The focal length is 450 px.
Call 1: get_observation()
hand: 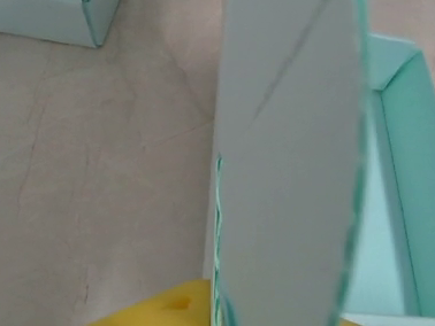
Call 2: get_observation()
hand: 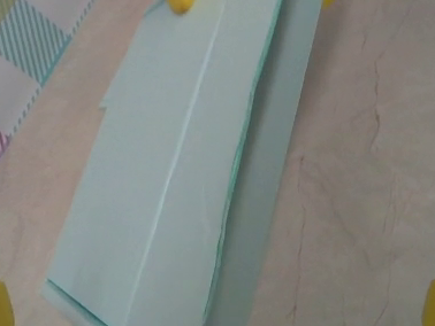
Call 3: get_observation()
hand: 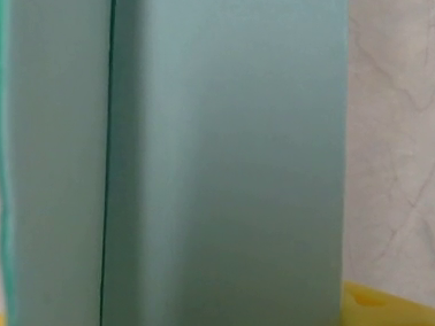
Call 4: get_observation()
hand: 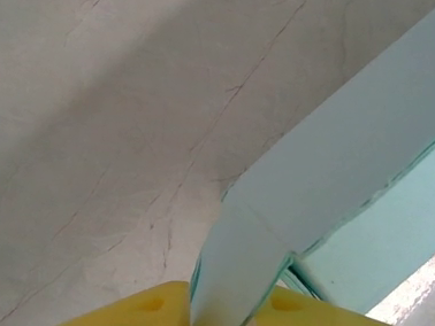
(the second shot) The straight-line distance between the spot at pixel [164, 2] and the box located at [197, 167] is 110mm.
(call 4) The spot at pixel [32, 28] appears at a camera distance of 211mm.
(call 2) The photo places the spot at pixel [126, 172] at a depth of 181mm.
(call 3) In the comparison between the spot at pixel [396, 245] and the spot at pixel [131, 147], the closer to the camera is the spot at pixel [131, 147].
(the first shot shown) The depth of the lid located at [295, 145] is 49mm.
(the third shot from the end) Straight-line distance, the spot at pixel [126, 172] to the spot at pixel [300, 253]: 132mm.
